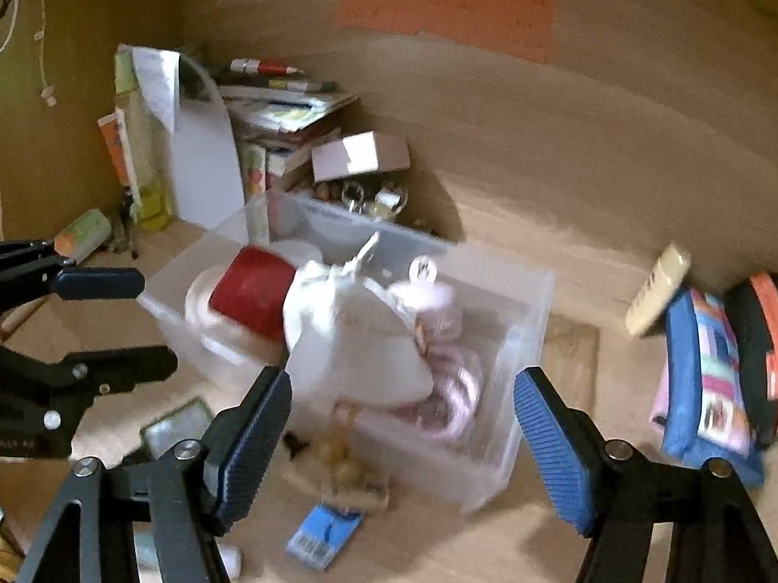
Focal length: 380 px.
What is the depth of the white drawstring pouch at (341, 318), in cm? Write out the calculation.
Physical size ≈ 8.0 cm
Endpoints: (327, 265), (366, 405)
Size in the image = √((366 − 327)² + (405 − 265)²) = 145 px
Depth = focal length × physical size ÷ size in the image = 380 × 8.0 ÷ 145 = 21.0 cm
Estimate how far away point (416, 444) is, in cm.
16.9
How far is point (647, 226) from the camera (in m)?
0.312
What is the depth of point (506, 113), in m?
0.316
